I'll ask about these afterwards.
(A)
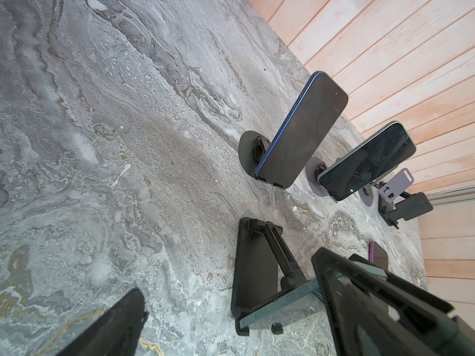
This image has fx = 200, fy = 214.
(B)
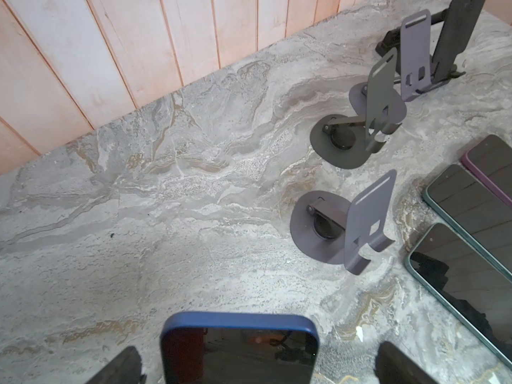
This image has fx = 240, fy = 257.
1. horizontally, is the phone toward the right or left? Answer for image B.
right
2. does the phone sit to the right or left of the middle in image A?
right
